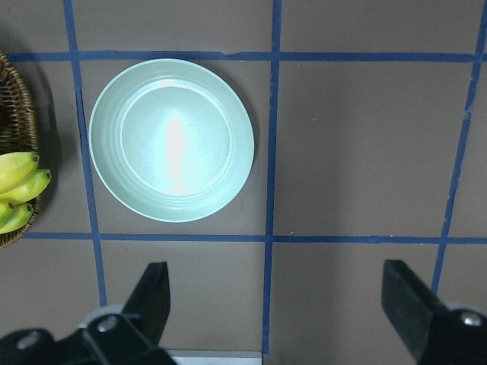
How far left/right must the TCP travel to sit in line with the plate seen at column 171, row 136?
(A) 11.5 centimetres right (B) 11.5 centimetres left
B
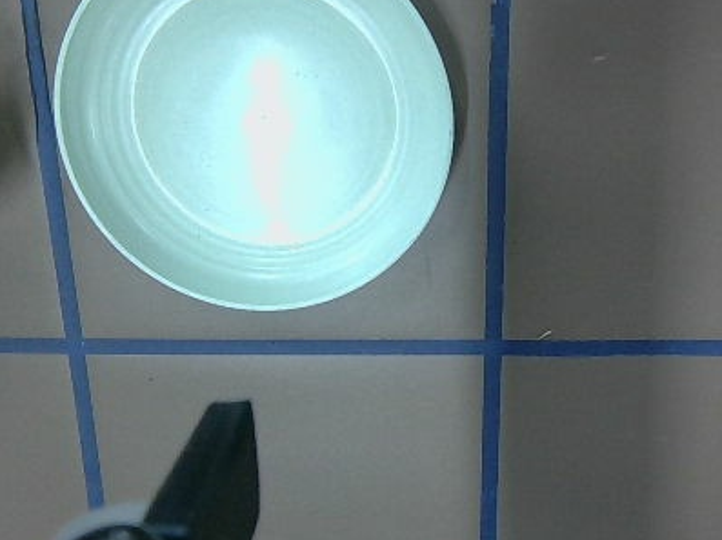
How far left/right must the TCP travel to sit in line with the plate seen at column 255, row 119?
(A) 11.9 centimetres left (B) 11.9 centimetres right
A
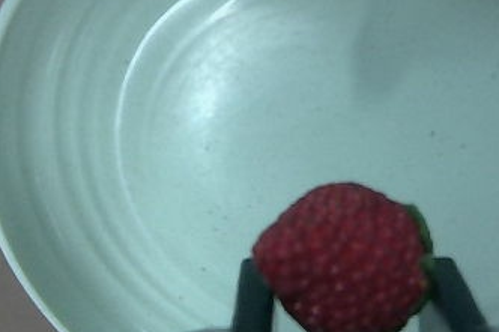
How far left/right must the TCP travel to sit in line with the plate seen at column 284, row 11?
1.6 centimetres left
